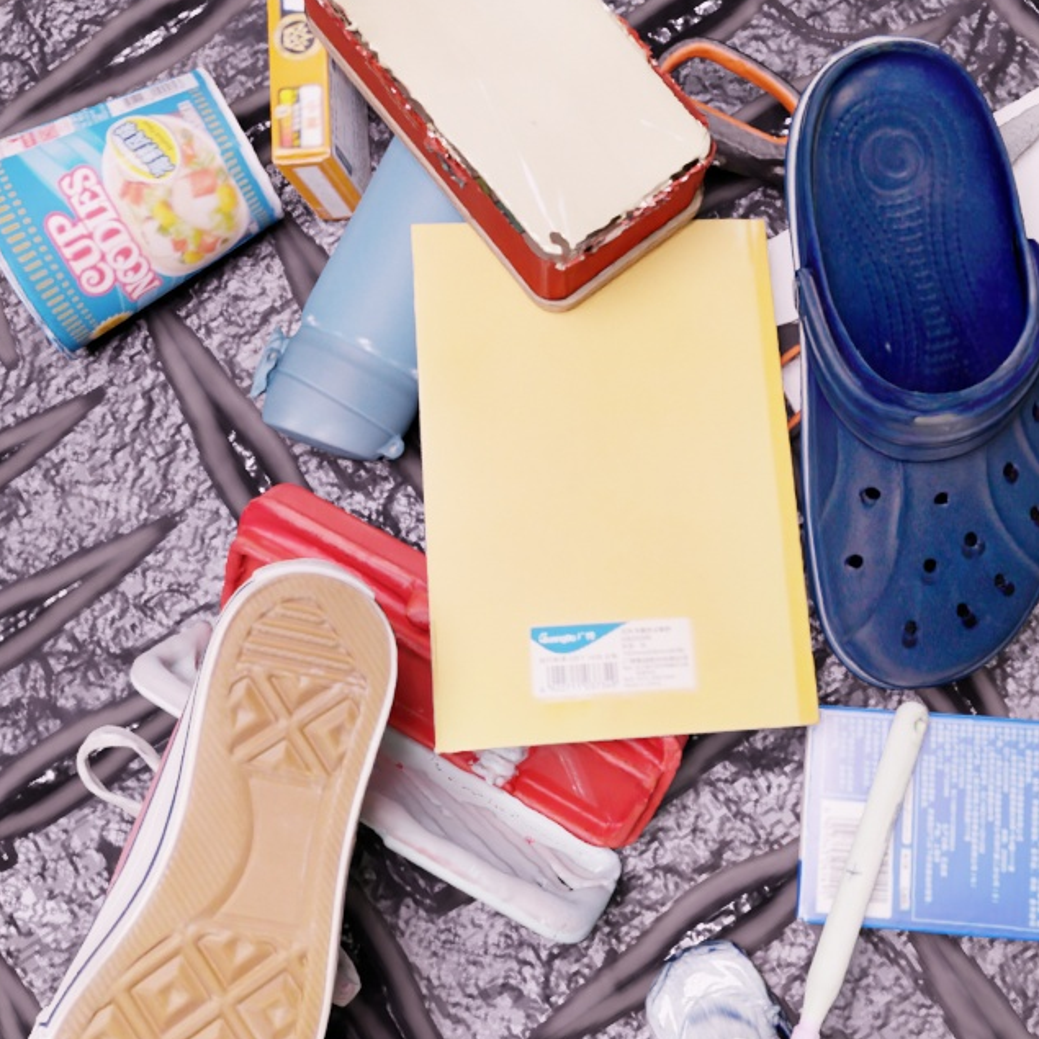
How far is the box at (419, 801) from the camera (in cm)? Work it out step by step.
Endpoints: (226, 552), (651, 815)
Actual span ≈ 19.2 cm
Span in the image = √((651 - 226)² + (815 - 552)²) = 500 px
Focal length ≈ 1500 px
Distance = focal length × actual span / span in the image = 1500 × 19.2 / 500 = 57.6 cm
